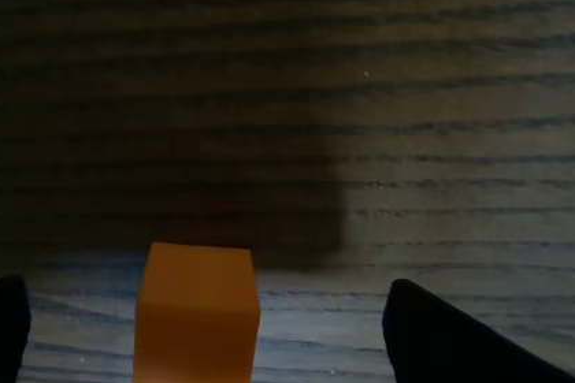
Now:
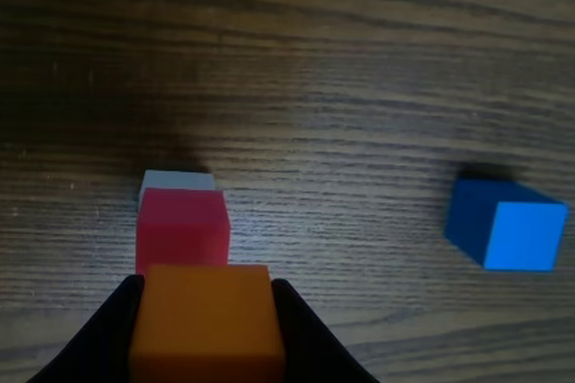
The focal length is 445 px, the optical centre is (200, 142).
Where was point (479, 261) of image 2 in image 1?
out of view
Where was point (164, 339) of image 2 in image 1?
on the gripper
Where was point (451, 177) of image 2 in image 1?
out of view
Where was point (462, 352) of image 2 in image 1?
out of view
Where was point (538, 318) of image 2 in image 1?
out of view
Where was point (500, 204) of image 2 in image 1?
out of view
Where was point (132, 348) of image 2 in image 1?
on the gripper
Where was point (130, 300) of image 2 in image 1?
on the gripper
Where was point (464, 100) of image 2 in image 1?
out of view
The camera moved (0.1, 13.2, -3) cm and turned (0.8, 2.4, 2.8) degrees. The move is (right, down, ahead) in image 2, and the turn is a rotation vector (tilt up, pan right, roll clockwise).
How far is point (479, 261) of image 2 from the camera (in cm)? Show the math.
Same point in image 1: out of view, so can't triangulate
Depth ≈ 15.9 cm
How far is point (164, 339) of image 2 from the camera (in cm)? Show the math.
Same point in image 1: it moves with the camera, so can't triangulate
Depth ≈ 7.5 cm
